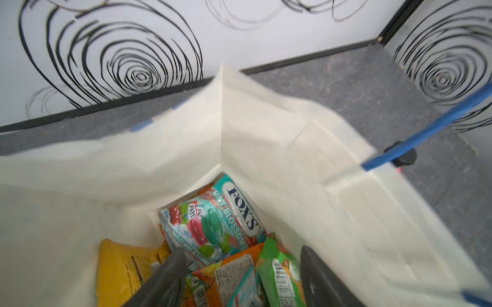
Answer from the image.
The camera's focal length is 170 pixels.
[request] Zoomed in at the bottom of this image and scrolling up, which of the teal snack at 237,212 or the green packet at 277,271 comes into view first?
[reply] the green packet
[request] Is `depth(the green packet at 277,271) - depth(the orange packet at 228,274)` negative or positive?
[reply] negative
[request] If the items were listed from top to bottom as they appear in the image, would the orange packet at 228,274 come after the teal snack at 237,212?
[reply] yes
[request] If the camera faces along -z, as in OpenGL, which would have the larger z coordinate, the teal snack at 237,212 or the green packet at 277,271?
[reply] the green packet
